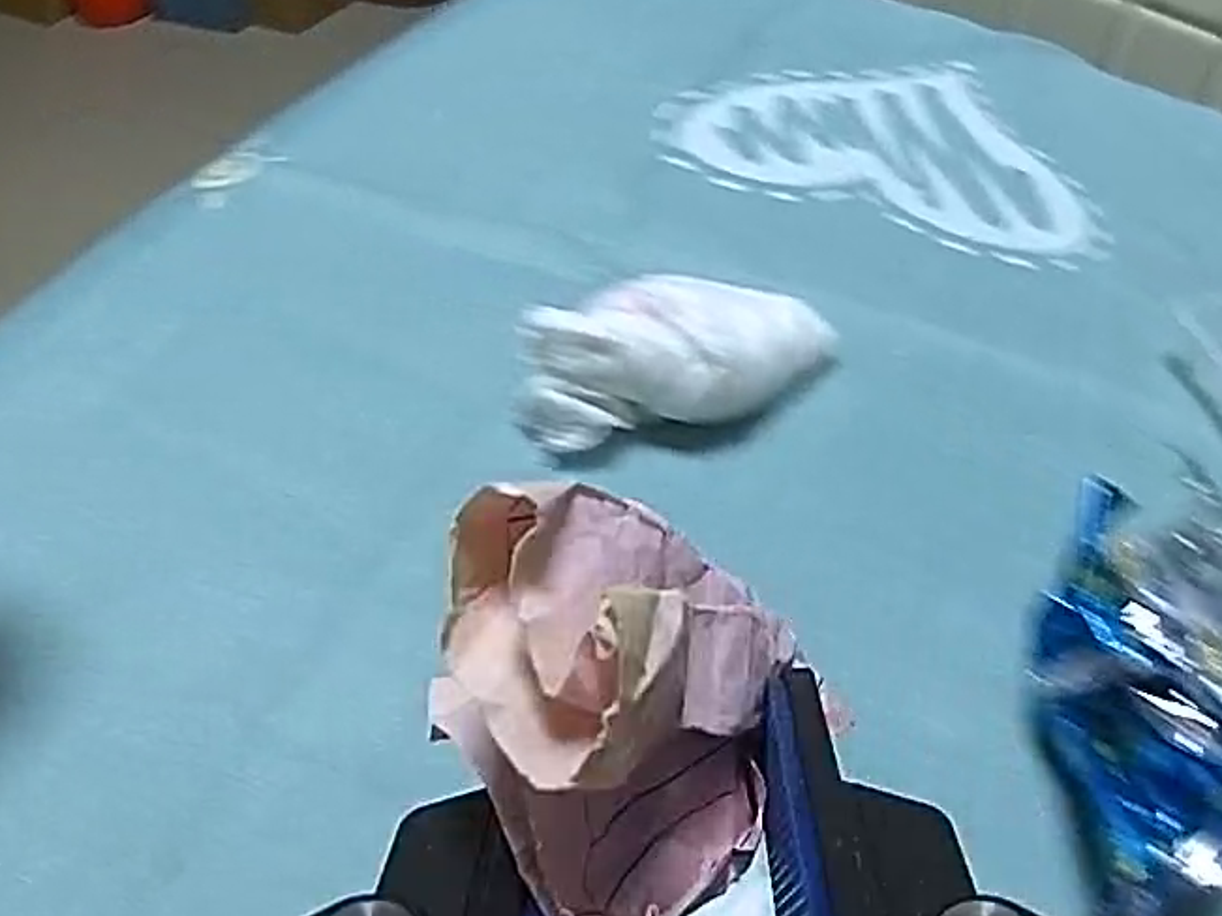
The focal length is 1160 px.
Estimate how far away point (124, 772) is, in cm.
20.6
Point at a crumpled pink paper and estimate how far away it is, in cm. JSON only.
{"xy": [607, 699], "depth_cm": 9.0}
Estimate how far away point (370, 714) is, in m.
0.226
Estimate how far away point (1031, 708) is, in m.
0.247
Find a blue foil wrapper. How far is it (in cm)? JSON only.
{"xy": [1138, 757], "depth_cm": 21.6}
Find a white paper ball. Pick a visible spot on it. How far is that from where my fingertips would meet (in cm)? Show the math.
Where the fingertips would meet: at (679, 760), depth ≈ 12.9 cm
White paper ball: at (672, 361), depth ≈ 28.1 cm
Forward = object depth − fingertip depth = 28.1 − 12.9 = 15.2 cm
Right of the fingertips ≈ 0.0 cm
Down from the fingertips ≈ -5.6 cm
Straight-line distance = √(forward² + right² + down²) = √(15.2² + 0.0² + (-5.6)²) = 16.2 cm
